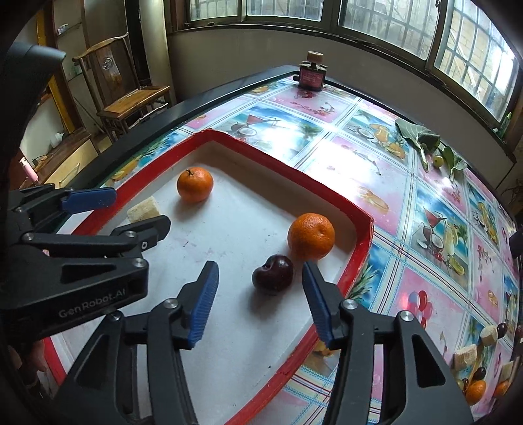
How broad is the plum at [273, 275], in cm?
Roughly 3.1 cm.
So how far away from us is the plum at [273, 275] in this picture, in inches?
About 5.2 in.
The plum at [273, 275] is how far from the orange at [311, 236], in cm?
Roughly 3.8 cm.
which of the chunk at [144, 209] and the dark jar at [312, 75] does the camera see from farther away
The dark jar is the farther one.
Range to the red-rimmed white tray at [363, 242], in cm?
The depth is 15.0 cm.
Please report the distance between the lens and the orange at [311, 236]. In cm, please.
About 13.8 cm from the camera.
